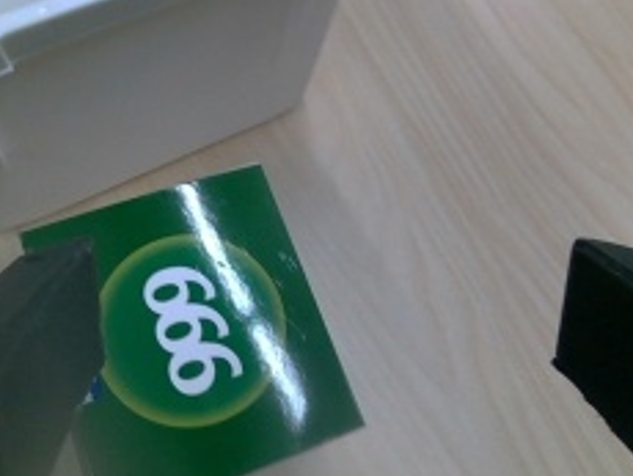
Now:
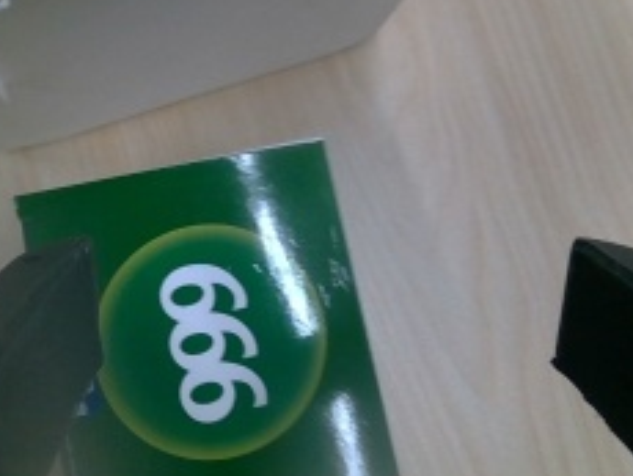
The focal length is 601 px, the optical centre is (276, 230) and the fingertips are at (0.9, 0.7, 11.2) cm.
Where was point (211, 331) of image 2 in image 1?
[189, 319]
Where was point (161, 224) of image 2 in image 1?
[138, 239]
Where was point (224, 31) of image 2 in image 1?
[174, 97]
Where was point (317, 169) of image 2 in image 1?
[259, 185]
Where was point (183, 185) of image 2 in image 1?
[154, 207]
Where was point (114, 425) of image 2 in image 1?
[115, 406]
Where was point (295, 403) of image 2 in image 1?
[266, 370]
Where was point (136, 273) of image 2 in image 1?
[122, 281]
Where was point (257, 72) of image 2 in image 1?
[208, 141]
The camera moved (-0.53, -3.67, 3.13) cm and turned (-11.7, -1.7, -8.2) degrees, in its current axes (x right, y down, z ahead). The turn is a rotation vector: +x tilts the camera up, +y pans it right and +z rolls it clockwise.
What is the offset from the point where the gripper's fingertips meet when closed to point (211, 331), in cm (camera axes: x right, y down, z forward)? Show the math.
Same point in image 1: (189, 319)
Lens distortion: small
Corrected for the turn = (189, 319) rotated by (11.7, 1.7, 8.2) degrees = (205, 184)
Parallax in y = 184 - 331 = -147 px
Pixels from centre = 184 - 230 = -46 px
Depth = (focal length * move down - pixels from centre * move ahead) / parallax = (601 * (-3.67) - (-46) * 3.13) / (-147) = (-2205.67 - (-143.98)) / (-147) = -2061.69 / (-147) = 14.0 cm
Right of the camera = (x - centre x) * depth / focal length = (211 - 276) * 14.0 / 601 = -1.5 cm
Down from the camera = (y - centre y) * depth / focal length = (331 - 230) * 14.0 / 601 = 2.4 cm
Offset = (right, down, depth) - fingertips = (-1.5, 2.4, 14.0) - (0.9, 0.7, 11.2) = (-2.4, 1.7, 2.8) cm
Would closing now pinch that exact spot? no
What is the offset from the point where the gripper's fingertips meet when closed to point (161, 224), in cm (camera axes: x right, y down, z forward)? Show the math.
Same point in image 1: (138, 239)
Lens distortion: small
Corrected for the turn = (138, 239) rotated by (11.7, 1.7, 8.2) degrees = (163, 97)
Parallax in y = 97 - 224 = -127 px
Pixels from centre = 97 - 230 = -133 px
Depth = (focal length * move down - pixels from centre * move ahead) / parallax = (601 * (-3.67) - (-133) * 3.13) / (-127) = (-2205.67 - (-416.29)) / (-127) = -1789.38 / (-127) = 14.1 cm
Right of the camera = (x - centre x) * depth / focal length = (161 - 276) * 14.1 / 601 = -2.7 cm
Down from the camera = (y - centre y) * depth / focal length = (224 - 230) * 14.1 / 601 = -0.1 cm
Offset = (right, down, depth) - fingertips = (-2.7, -0.1, 14.1) - (0.9, 0.7, 11.2) = (-3.6, -0.8, 2.9) cm
Would closing now pinch that exact spot? no
